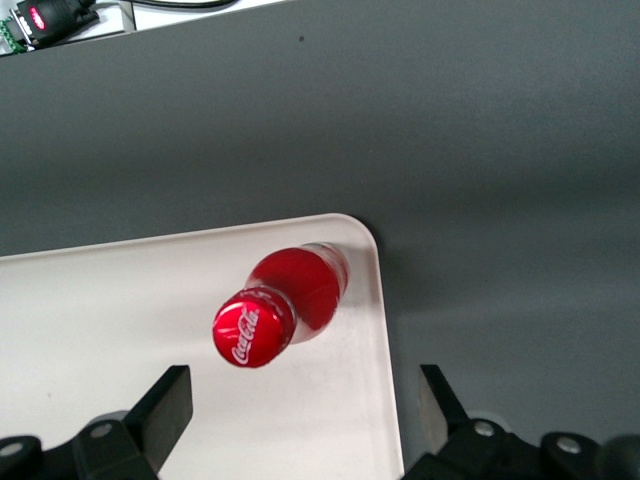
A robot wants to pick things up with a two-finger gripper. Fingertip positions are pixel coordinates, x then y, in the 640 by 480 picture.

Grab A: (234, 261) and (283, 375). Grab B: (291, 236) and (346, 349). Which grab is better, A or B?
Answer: A

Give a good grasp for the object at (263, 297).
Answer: [[230, 272], [306, 357]]

